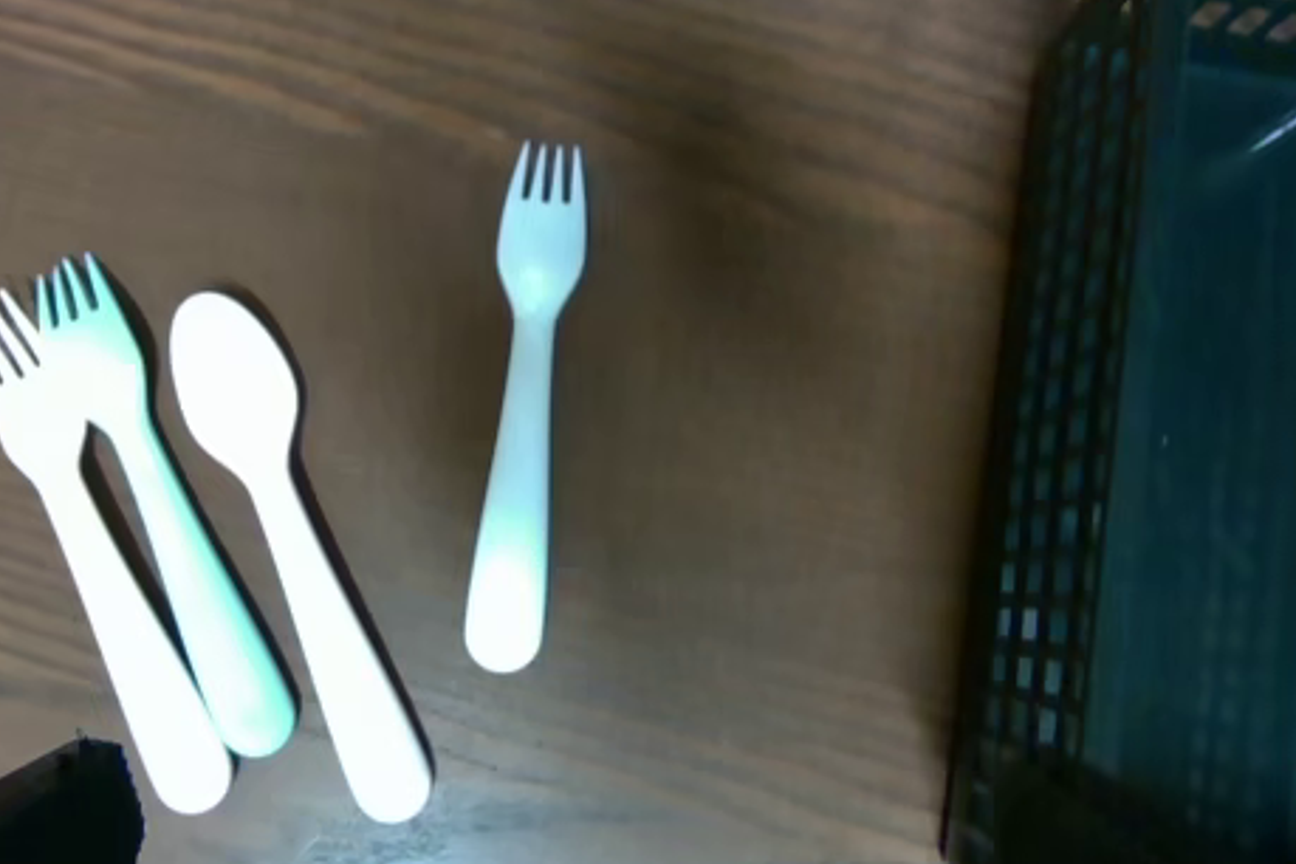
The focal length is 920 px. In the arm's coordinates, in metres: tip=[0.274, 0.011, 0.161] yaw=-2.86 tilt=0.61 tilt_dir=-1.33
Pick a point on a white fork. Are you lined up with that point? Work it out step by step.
White fork: at (546, 201)
Spot straight below the gripper: (526, 673)
Error right in the image: about 0.003 m
Error up in the image: about 0.142 m
Image right, in the arm's axes = (cos(yaw), sin(yaw)) = (cos(-2.86), sin(-2.86)) = (-0.961, -0.278)
Image up, in the arm's axes = (-sin(yaw), cos(yaw)) = (0.278, -0.961)
Move = error right * image right + error up * image up = 0.003 * (-0.961, -0.278) + 0.142 * (0.278, -0.961) = (0.037, -0.137) m
New position = tip + move = (0.274, 0.011) + (0.037, -0.137) = (0.311, -0.126) m
Length of the move = sqrt(0.037^2 + (-0.137)^2) = 0.142 m
Lined up (within 0.02 m)? 0.142 >= 0.02, so no
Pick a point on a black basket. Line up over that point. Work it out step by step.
Black basket: at (1204, 659)
Spot straight below the gripper: (526, 673)
Error right in the image: about 0.199 m
Error up in the image: about 0.006 m
Image right, in the arm's axes = (cos(yaw), sin(yaw)) = (cos(-2.86), sin(-2.86)) = (-0.961, -0.278)
Image up, in the arm's axes = (-sin(yaw), cos(yaw)) = (0.278, -0.961)
Move = error right * image right + error up * image up = 0.199 * (-0.961, -0.278) + 0.006 * (0.278, -0.961) = (-0.190, -0.061) m
New position = tip + move = (0.274, 0.011) + (-0.190, -0.061) = (0.084, -0.050) m
Length of the move = sqrt((-0.190)^2 + (-0.061)^2) = 0.200 m
Lined up already (within 0.02 m)? 0.200 >= 0.02, so no
